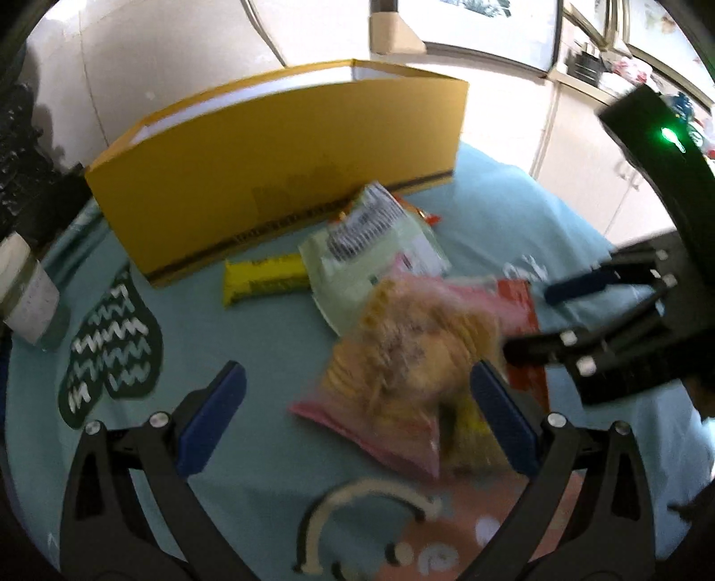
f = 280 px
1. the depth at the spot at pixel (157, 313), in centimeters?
17.6 cm
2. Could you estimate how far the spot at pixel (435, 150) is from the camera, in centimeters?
23.3 cm
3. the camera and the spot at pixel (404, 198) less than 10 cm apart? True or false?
false
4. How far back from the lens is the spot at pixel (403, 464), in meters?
0.110 m
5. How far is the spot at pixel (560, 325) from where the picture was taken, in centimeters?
15.9 cm
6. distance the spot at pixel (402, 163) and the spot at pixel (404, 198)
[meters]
0.038 m
